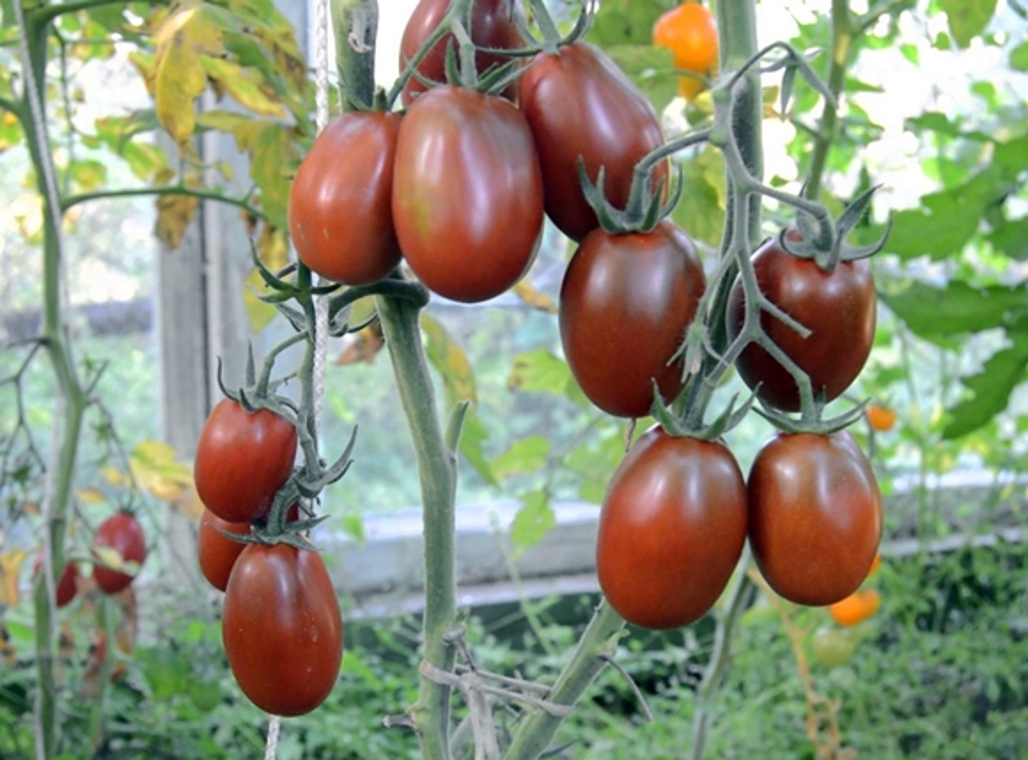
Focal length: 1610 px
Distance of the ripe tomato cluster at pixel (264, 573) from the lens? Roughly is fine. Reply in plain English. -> The distance between the lens and the ripe tomato cluster at pixel (264, 573) is 20 in.
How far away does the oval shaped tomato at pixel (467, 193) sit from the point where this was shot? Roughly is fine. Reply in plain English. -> The distance between the lens and the oval shaped tomato at pixel (467, 193) is 17 in.
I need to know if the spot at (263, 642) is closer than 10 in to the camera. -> no
